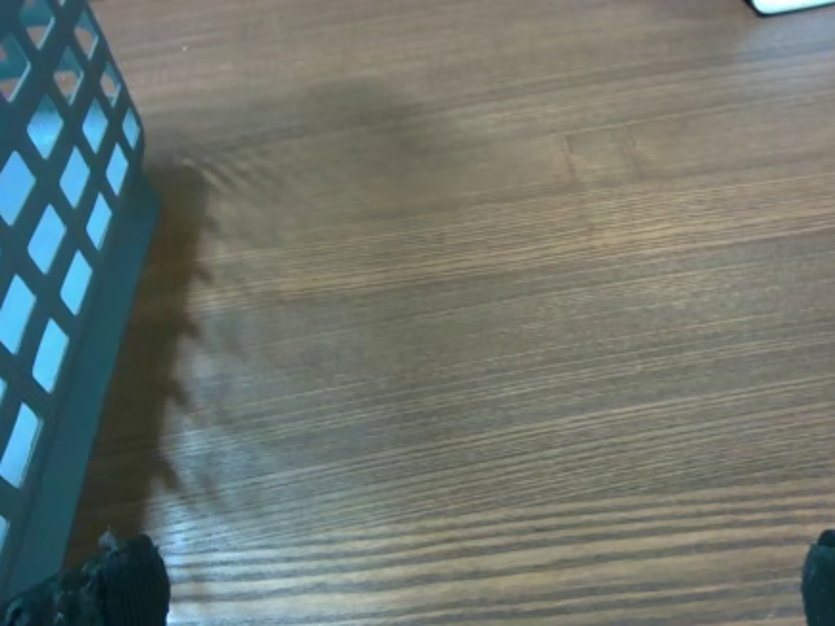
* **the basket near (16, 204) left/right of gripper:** left
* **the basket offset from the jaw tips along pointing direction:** 142 mm
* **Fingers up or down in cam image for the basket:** up
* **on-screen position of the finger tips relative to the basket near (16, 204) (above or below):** below
